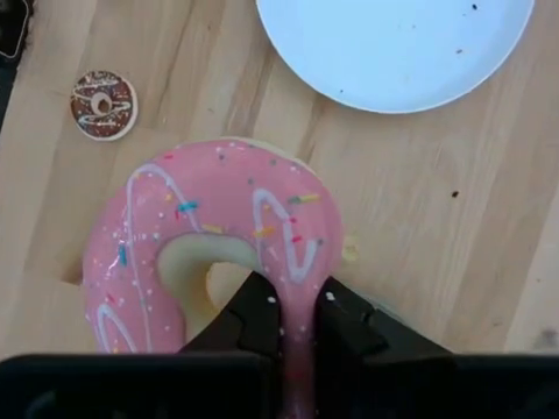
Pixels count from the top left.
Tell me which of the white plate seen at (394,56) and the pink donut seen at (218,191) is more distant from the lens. the white plate
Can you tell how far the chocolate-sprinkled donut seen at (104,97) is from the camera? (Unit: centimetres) approx. 26.6 cm
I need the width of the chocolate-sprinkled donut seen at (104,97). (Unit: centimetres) approx. 4.6 cm
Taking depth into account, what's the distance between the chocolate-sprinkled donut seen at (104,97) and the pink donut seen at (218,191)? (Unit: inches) approx. 8.3 in
